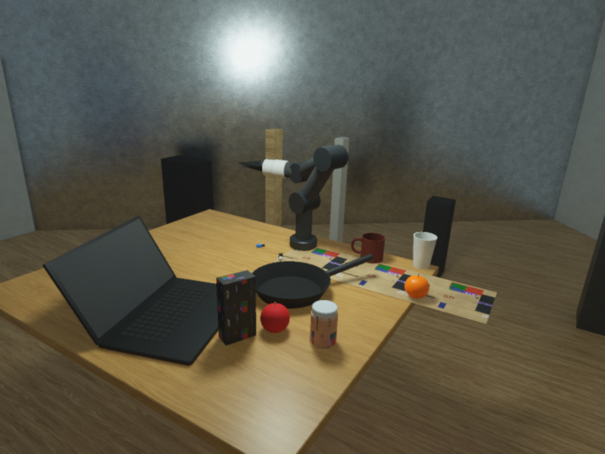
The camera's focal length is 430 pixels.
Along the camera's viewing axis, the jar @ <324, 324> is 0.99 m out.
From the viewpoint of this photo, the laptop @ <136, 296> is 1.15 m away.
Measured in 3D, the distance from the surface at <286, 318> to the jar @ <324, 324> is 0.11 m.
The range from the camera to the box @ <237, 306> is 1.00 m.
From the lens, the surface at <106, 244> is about 1.12 m away.
